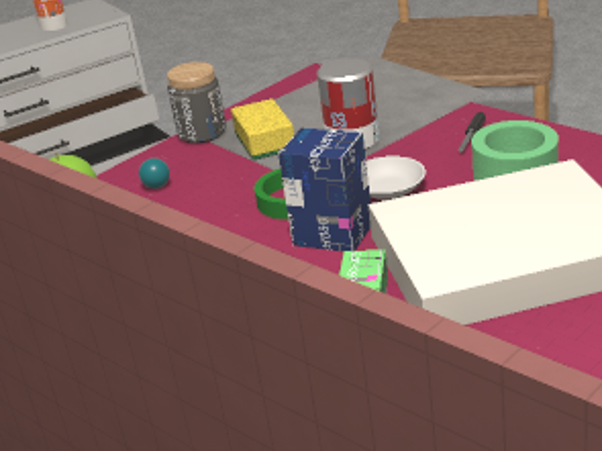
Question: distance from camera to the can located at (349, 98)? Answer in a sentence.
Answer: That's 1.41 m.

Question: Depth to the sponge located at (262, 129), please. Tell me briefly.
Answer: Depth: 1.46 m.

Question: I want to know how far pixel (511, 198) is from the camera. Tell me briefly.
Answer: Depth: 1.21 m.

